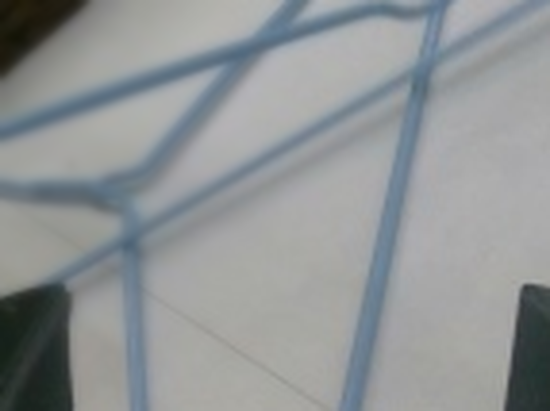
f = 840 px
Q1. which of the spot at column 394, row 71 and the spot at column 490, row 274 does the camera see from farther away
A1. The spot at column 394, row 71 is further.

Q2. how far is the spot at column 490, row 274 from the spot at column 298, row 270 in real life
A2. Close to 5.7 cm.

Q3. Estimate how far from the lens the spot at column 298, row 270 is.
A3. Approximately 25.5 cm.

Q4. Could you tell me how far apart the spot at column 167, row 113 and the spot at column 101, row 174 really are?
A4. Around 3.6 cm.

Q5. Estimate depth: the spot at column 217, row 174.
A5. 29.7 cm from the camera.

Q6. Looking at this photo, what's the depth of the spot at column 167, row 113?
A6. 33.1 cm.

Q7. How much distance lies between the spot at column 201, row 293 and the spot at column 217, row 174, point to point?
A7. It comes to 5.1 cm.

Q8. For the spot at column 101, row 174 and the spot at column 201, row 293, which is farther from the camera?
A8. Probably the spot at column 101, row 174.

